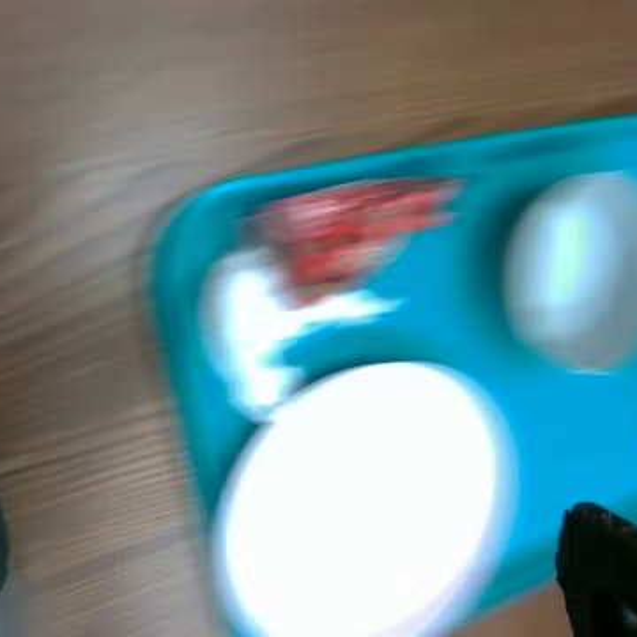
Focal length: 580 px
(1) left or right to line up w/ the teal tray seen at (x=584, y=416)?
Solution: right
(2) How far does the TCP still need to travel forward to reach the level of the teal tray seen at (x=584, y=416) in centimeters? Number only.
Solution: 26.8
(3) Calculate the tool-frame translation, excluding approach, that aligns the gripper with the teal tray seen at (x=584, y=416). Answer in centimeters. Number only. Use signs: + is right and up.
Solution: 21.6, -17.1
